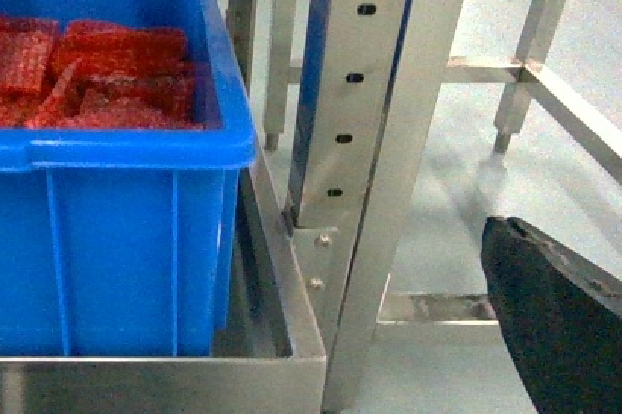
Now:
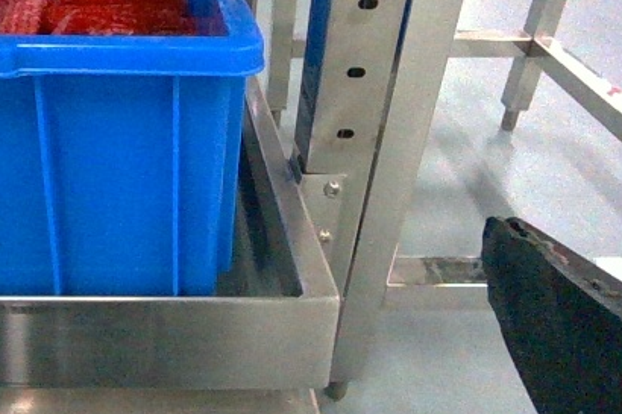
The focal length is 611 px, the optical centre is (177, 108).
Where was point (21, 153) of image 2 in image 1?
[33, 233]
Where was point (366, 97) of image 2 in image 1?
[354, 160]
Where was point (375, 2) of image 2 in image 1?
[362, 76]
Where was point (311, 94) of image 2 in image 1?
[303, 155]
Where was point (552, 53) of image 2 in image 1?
[542, 81]
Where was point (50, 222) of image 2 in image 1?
[60, 294]
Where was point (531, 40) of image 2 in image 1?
[522, 66]
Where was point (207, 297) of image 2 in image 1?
[204, 358]
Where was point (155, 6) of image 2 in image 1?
[155, 52]
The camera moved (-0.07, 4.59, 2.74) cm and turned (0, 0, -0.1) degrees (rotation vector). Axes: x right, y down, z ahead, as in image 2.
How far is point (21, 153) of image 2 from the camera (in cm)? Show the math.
Same point in image 1: (33, 233)
Lens distortion: small
Without the rotation = (33, 233) rotated by (0, 0, 0.1) degrees = (33, 233)
Disparity in y = 233 - 153 = 80 px
Pixels from centre = 233 - 108 = 125 px
Depth = (focal length * move down - pixels from centre * move ahead) / disparity = (611 * 4.59 - 125 * 2.74) / 80 = (2804.49 - 342.5) / 80 = 2461.99 / 80 = 30.8 cm
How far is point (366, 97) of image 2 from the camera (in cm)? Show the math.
Same point in image 1: (354, 160)
Lens distortion: small
Without the rotation = (354, 160) rotated by (0, 0, 0.1) degrees = (354, 160)
Disparity in y = 160 - 97 = 63 px
Pixels from centre = 160 - 108 = 52 px
Depth = (focal length * move down - pixels from centre * move ahead) / disparity = (611 * 4.59 - 52 * 2.74) / 63 = (2804.49 - 142.48) / 63 = 2662.01 / 63 = 42.3 cm
